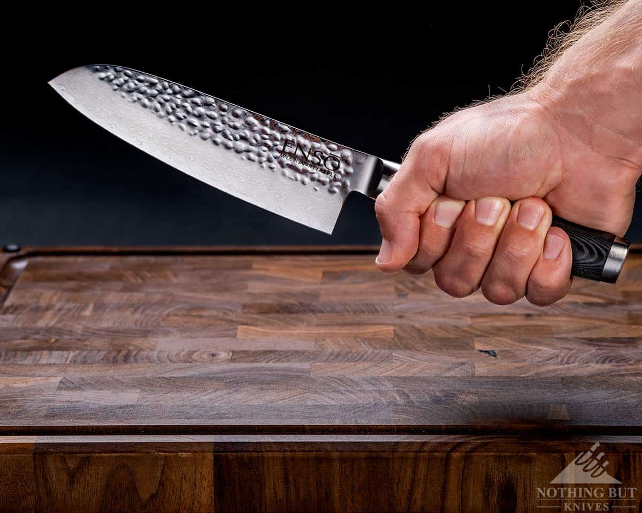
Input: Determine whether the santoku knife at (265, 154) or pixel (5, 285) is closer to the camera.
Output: The santoku knife at (265, 154)
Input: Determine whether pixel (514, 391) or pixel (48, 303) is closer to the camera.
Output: Pixel (514, 391)
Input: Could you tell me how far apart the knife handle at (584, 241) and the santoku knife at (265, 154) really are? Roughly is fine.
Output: 17 cm
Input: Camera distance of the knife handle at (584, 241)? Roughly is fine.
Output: 58 cm
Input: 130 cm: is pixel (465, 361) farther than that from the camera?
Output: No
